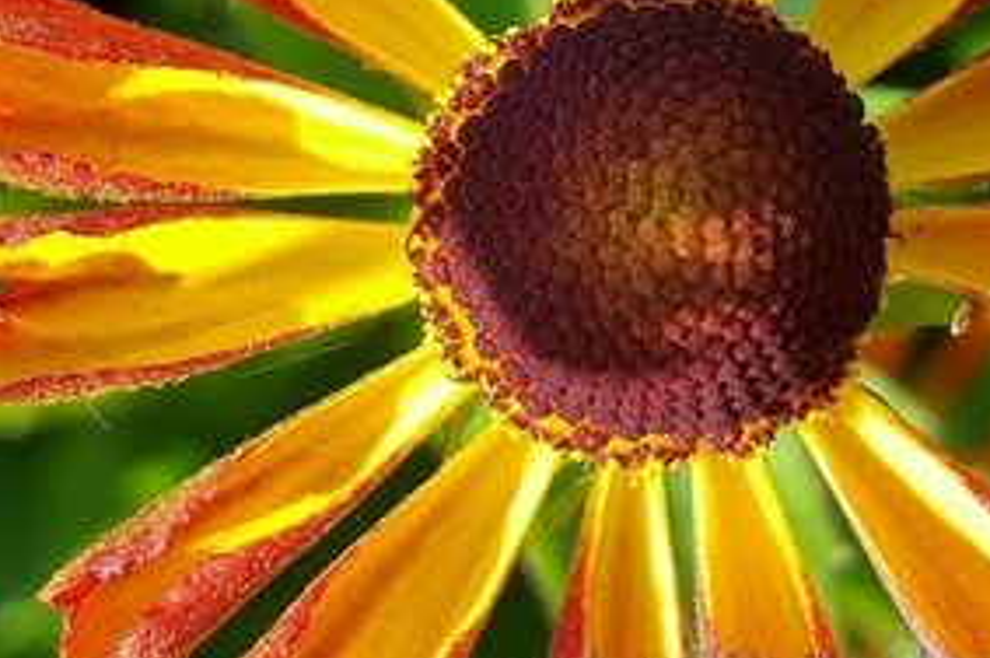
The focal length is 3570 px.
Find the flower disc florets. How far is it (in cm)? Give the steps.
Location: (652, 225)
Opposite edges: (488, 393), (816, 50)
Apparent size = √((816 - 488)² + (393 - 50)²) = 475 px
True size ≈ 1.8 cm
Distance = focal length · true size / apparent size = 3570 · 1.8 / 475 = 13.5 cm
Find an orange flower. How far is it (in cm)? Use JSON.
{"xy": [613, 264], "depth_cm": 13.5}
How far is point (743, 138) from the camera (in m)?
0.135
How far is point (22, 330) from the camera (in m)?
0.128
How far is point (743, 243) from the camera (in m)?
0.135
